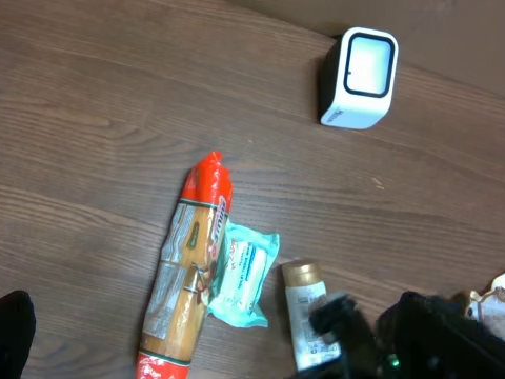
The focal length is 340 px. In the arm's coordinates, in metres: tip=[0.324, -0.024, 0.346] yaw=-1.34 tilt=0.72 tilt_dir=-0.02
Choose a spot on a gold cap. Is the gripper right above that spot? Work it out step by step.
Gold cap: at (302, 273)
Where the gripper would land: (147, 282)
Gap right in the image ≈ 0.192 m
Gap up in the image ≈ 0.013 m
Image right, in the arm's axes = (cos(yaw), sin(yaw)) = (cos(-1.34), sin(-1.34)) = (0.229, -0.973)
Image up, in the arm's axes = (-sin(yaw), cos(yaw)) = (0.973, 0.229)
Move = gap right × image right + gap up × image up = 0.192 × (0.229, -0.973) + 0.013 × (0.973, 0.229) = (0.057, -0.184) m
Goal = tip + move = (0.324, -0.024) + (0.057, -0.184) = (0.381, -0.208) m
Length of the move = √(0.057² + (-0.184)²) = 0.193 m
Lined up (within 0.02 m)? 0.193 ≥ 0.02, so no
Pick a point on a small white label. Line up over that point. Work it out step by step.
Small white label: at (314, 353)
Where the gripper would land: (147, 282)
Gap right in the image ≈ 0.202 m
Gap up in the image ≈ -0.082 m
Image right, in the arm's axes = (cos(yaw), sin(yaw)) = (cos(-1.34), sin(-1.34)) = (0.229, -0.973)
Image up, in the arm's axes = (-sin(yaw), cos(yaw)) = (0.973, 0.229)
Move = gap right × image right + gap up × image up = 0.202 × (0.229, -0.973) + (-0.082) × (0.973, 0.229) = (-0.034, -0.215) m
Goal = tip + move = (0.324, -0.024) + (-0.034, -0.215) = (0.290, -0.239) m
Length of the move = √((-0.034)² + (-0.215)²) = 0.218 m
Already lined up (within 0.02 m)? 0.218 ≥ 0.02, so no
